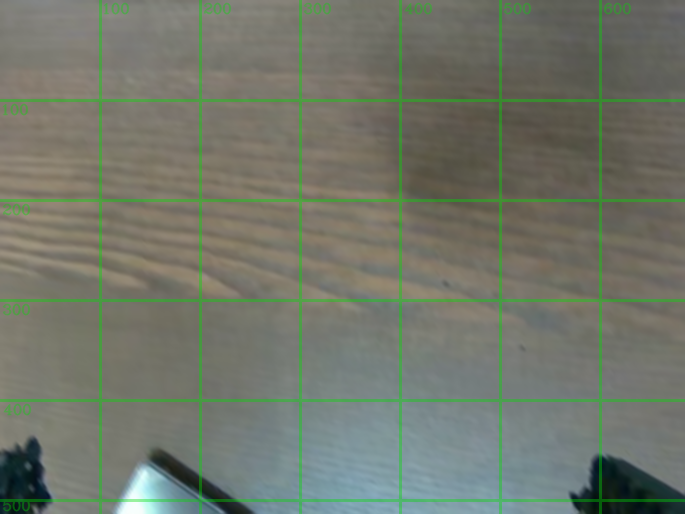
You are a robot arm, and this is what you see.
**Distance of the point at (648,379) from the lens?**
30.1 centimeters

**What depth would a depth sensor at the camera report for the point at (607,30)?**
33.8 centimeters

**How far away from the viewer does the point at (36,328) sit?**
36.8 centimeters

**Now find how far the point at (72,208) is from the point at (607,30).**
33.8 centimeters

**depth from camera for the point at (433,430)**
31.5 centimeters

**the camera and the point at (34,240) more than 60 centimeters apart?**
No

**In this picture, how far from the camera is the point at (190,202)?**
36.5 centimeters

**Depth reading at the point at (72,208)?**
37.9 centimeters

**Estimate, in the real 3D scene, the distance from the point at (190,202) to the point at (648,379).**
27.3 centimeters

